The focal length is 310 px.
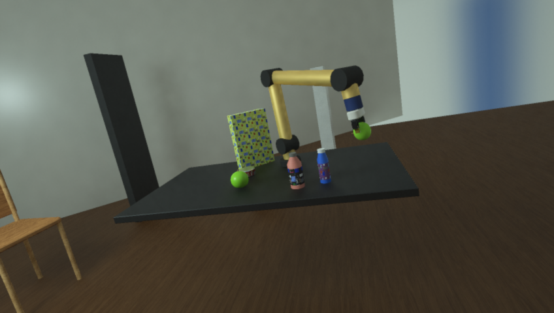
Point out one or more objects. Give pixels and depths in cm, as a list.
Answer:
- bottle [323,166]: 123.8 cm
- box [251,138]: 167.3 cm

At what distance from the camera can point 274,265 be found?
1915mm

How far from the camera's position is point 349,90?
1132 millimetres

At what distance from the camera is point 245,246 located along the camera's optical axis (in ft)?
7.232

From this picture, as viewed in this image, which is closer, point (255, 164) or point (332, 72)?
point (332, 72)

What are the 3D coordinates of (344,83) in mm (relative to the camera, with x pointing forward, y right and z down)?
(1110, 239, -260)

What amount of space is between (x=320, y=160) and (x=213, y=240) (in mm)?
1450

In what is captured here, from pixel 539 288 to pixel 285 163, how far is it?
4.086 ft

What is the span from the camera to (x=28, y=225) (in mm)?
2026

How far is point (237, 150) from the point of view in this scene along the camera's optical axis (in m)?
1.653

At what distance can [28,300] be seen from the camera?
2.020 meters

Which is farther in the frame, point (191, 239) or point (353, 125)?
point (191, 239)

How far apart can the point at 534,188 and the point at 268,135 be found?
2.013 metres

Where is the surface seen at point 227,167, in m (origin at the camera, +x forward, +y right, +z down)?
(1.799, -0.286, 0.065)

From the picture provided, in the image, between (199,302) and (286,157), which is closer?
(286,157)

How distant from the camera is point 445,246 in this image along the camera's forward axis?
5.852 feet

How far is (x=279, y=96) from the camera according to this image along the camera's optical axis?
5.026 ft

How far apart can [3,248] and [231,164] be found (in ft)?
4.405
